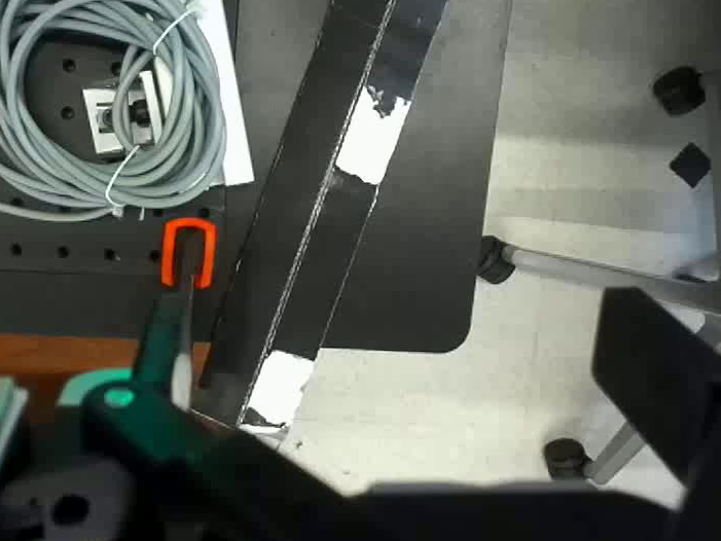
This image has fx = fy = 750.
1. Estimate the true distance between point (627,129) and point (142,369).
128.8 centimetres
2. What is the Euclidean distance between point (113,174) and point (626,482)?
121.9 centimetres
3. Compare the depth of point (627,129) and point (326,79); which is closer to the camera?
point (326,79)
